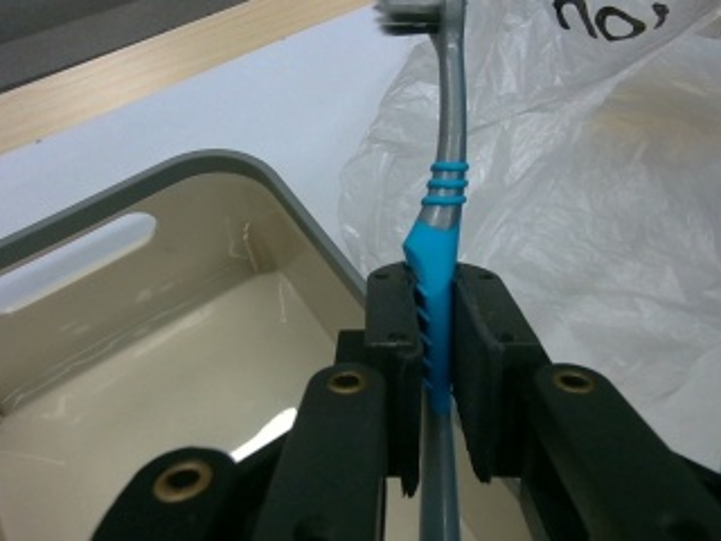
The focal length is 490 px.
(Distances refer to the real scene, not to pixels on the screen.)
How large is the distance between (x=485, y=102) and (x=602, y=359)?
0.152m

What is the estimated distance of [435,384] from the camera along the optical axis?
0.089 meters

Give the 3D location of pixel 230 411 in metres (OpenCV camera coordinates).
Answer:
(-0.066, 0.072, 0.255)

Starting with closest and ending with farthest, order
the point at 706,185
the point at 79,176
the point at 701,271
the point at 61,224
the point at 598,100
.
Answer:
the point at 598,100 → the point at 61,224 → the point at 701,271 → the point at 706,185 → the point at 79,176

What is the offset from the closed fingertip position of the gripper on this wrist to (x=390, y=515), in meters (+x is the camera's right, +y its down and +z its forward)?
(-0.002, 0.107, 0.114)

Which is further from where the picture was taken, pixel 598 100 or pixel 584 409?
pixel 598 100

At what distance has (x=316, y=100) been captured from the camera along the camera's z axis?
1.217ft

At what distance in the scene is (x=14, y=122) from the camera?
0.405 m

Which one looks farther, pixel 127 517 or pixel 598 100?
pixel 598 100

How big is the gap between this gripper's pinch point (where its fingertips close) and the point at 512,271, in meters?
0.193

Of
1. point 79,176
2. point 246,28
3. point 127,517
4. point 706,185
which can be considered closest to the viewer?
point 127,517

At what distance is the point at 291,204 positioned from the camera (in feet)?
0.692

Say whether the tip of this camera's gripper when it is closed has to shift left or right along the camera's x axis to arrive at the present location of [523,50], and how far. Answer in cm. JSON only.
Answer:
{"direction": "right", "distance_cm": 6.5}

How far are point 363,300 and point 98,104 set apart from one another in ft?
1.109

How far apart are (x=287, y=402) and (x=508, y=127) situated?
17.1 cm

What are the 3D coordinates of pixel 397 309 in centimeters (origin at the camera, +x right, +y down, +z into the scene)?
(0.6, 0.7, 8.1)

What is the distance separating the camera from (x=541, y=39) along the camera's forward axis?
0.237m

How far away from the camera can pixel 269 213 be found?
0.243 m

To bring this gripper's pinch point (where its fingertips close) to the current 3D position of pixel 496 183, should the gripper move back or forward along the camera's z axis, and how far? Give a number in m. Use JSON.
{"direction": "forward", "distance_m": 0.074}

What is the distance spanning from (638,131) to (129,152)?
361mm

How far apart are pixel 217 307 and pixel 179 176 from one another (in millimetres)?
83

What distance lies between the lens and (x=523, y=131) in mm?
186

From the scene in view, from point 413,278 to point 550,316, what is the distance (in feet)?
0.704

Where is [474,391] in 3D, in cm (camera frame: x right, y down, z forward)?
(1.9, 2.0, 7.8)

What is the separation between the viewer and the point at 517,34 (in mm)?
241

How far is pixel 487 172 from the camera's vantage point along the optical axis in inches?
7.34

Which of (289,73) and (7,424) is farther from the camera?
(289,73)
